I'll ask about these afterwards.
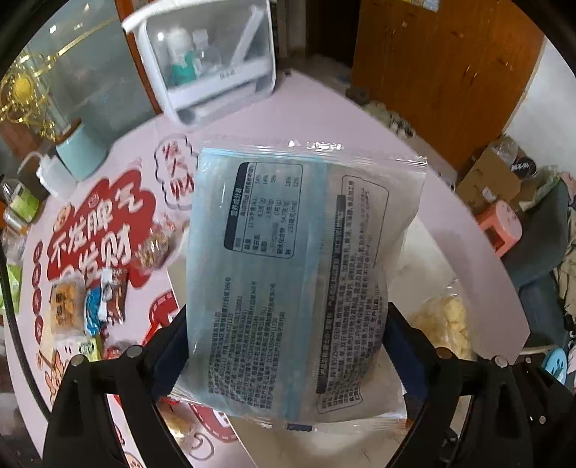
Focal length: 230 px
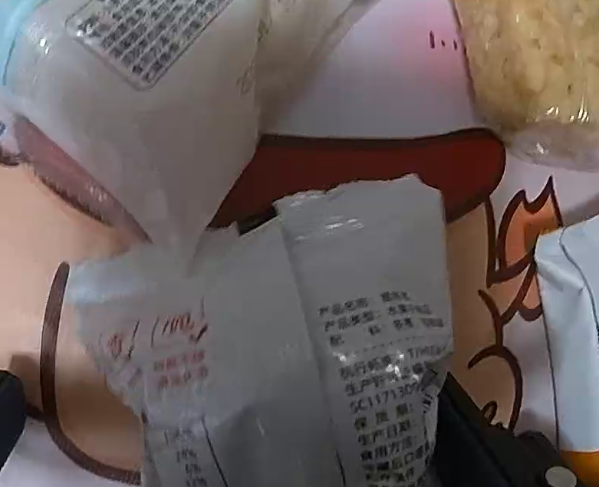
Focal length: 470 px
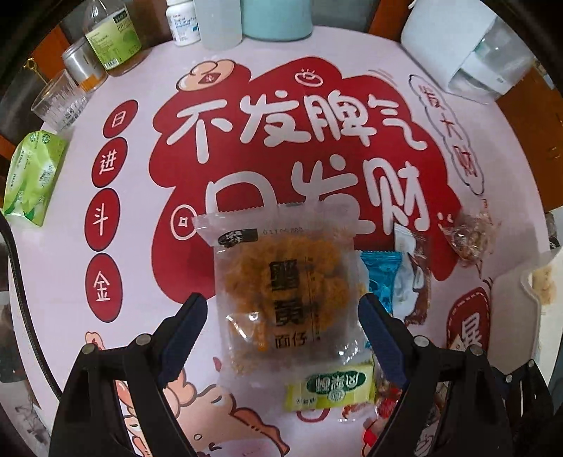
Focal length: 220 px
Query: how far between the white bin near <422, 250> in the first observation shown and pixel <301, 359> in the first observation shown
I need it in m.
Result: Somewhere around 0.192 metres.
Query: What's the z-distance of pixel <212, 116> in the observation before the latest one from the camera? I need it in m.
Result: Roughly 0.087 metres.
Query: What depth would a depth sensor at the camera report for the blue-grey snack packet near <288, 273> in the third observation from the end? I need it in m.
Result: It's about 0.099 metres away.
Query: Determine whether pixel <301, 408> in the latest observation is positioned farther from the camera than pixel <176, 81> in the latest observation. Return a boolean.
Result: false
